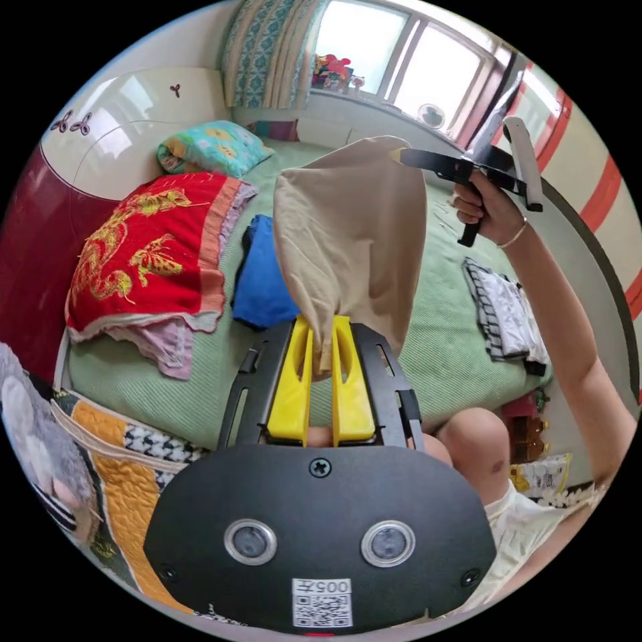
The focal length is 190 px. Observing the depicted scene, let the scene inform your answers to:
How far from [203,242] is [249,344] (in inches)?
13.94

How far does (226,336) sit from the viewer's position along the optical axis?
0.43 m

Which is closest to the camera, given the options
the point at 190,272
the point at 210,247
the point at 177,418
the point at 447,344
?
the point at 177,418

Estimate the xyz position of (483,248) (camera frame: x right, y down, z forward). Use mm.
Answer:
(1279, -619, 1097)

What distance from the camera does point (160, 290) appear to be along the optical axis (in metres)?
0.35

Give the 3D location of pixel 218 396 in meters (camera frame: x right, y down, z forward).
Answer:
(-0.238, 0.159, 0.365)

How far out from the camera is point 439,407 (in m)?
0.49

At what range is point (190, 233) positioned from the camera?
432 millimetres

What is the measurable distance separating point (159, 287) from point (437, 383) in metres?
0.83

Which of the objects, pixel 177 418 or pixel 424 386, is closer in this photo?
pixel 177 418

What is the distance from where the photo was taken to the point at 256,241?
18.90 inches

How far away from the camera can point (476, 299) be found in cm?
72.4

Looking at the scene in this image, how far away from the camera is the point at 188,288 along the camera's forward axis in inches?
16.40

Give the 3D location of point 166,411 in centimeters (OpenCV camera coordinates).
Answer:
(-35.6, 19.4, 30.7)

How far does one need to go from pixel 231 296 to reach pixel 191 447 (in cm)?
41.6

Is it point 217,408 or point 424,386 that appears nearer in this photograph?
point 217,408

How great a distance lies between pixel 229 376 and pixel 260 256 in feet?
1.03

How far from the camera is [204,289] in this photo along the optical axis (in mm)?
454

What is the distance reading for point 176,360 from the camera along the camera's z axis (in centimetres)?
35.6

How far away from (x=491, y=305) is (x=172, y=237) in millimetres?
1261

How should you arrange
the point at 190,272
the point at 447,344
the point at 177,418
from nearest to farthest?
1. the point at 177,418
2. the point at 190,272
3. the point at 447,344

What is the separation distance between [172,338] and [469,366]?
939mm

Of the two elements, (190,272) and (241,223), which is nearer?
(190,272)
